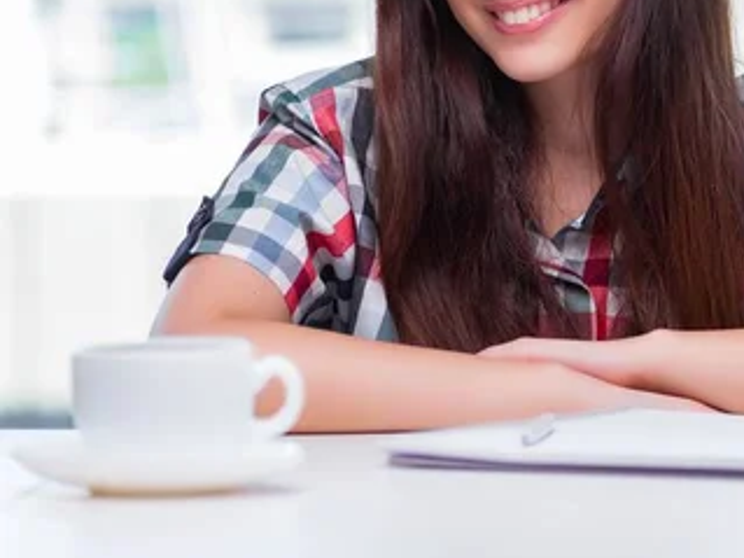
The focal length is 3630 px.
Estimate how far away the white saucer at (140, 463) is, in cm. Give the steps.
Opposite edges: (10, 456), (301, 465)
True size ≈ 13.6 cm
Size in the image = √((301 - 10)² + (465 - 456)²) = 291 px
Depth = focal length × true size / size in the image = 3630 × 13.6 / 291 = 169.6 cm
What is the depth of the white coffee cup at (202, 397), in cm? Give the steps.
Opposite edges: (73, 390), (303, 390)
True size ≈ 10.9 cm
Size in the image = 303 - 73 = 230 px
Depth = focal length × true size / size in the image = 3630 × 10.9 / 230 = 172.0 cm
